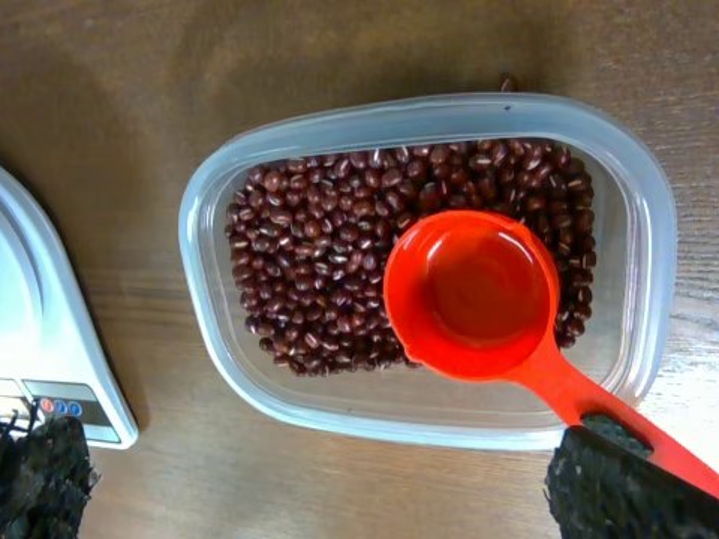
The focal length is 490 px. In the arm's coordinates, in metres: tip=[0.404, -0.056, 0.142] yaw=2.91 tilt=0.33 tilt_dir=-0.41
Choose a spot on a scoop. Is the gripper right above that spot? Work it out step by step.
Scoop: at (472, 285)
Spot straight below the gripper: (411, 273)
Offset right in the image ~ 0.022 m
Offset up in the image ~ -0.004 m
Image right, in the arm's axes = (cos(yaw), sin(yaw)) = (cos(2.91), sin(2.91)) = (-0.973, 0.230)
Image up, in the arm's axes = (-sin(yaw), cos(yaw)) = (-0.230, -0.973)
Move = offset right * image right + offset up * image up = 0.022 * (-0.973, 0.230) + (-0.004) * (-0.230, -0.973) = (-0.020, 0.009) m
Target = tip + move = (0.404, -0.056) + (-0.020, 0.009) = (0.384, -0.047) m
Length of the move = sqrt((-0.020)**2 + 0.009**2) = 0.022 m
Lined up (within 0.02 m)? 0.022 >= 0.02, so no
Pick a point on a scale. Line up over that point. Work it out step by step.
Scale: at (36, 360)
Spot straight below the gripper: (411, 273)
Offset right in the image ~ -0.253 m
Offset up in the image ~ -0.112 m
Image right, in the arm's axes = (cos(yaw), sin(yaw)) = (cos(2.91), sin(2.91)) = (-0.973, 0.230)
Image up, in the arm's axes = (-sin(yaw), cos(yaw)) = (-0.230, -0.973)
Move = offset right * image right + offset up * image up = -0.253 * (-0.973, 0.230) + (-0.112) * (-0.230, -0.973) = (0.272, 0.051) m
Target = tip + move = (0.404, -0.056) + (0.272, 0.051) = (0.676, -0.005) m
Length of the move = sqrt(0.272**2 + 0.051**2) = 0.277 m
Lined up before the move (within 0.02 m)? 0.277 >= 0.02, so no
